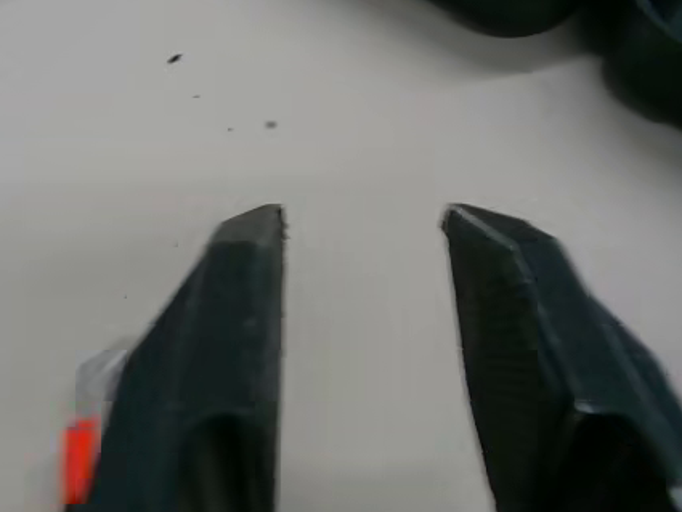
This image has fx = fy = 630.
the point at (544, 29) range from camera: 24.2 cm
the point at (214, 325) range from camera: 6.4 cm
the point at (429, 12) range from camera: 25.4 cm
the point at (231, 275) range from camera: 7.0 cm
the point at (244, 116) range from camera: 23.3 cm
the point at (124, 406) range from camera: 6.0 cm
